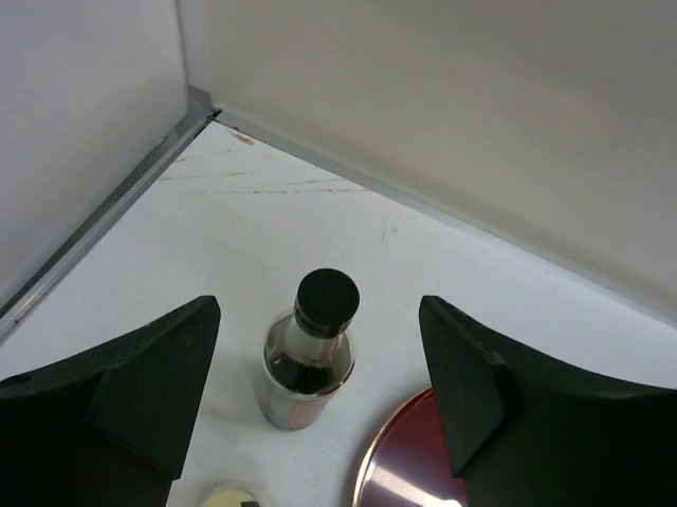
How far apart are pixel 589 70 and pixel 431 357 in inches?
15.22

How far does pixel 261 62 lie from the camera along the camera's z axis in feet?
1.762

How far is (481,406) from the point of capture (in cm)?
9.0

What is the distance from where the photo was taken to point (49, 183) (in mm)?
460

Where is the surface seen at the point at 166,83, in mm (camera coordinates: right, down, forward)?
(-233, -249, 581)

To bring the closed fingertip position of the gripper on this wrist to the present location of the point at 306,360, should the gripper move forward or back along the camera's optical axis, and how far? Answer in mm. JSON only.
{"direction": "forward", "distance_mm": 96}

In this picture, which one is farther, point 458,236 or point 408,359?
point 458,236

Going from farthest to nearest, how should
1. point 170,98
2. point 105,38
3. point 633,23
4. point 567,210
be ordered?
point 170,98 > point 567,210 > point 105,38 > point 633,23

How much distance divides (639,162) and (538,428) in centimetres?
48.4

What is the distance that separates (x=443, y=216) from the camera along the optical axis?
1.887 ft

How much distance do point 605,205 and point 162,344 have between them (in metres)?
0.540

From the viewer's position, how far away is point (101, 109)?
485 millimetres

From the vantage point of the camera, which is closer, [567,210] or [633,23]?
[633,23]

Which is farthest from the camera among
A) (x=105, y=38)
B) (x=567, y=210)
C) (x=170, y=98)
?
(x=170, y=98)

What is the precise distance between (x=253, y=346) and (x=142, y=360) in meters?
0.356

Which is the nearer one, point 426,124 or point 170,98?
point 426,124

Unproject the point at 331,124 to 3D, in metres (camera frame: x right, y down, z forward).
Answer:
(0.001, -0.187, 0.569)

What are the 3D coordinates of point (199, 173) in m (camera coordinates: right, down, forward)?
(-0.172, -0.112, 0.539)

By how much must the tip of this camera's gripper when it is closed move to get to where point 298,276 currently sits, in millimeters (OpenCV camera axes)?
(-33, 3, 339)

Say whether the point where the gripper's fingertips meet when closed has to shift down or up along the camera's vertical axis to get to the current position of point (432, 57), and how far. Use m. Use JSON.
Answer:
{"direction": "up", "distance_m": 0.233}

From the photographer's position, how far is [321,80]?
520 millimetres

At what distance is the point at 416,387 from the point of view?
44.5 centimetres

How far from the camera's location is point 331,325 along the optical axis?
0.653 feet

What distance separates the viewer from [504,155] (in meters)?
0.493

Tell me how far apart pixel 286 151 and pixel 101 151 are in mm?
238

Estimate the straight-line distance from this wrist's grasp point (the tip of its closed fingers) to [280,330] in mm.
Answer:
120

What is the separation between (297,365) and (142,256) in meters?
0.298
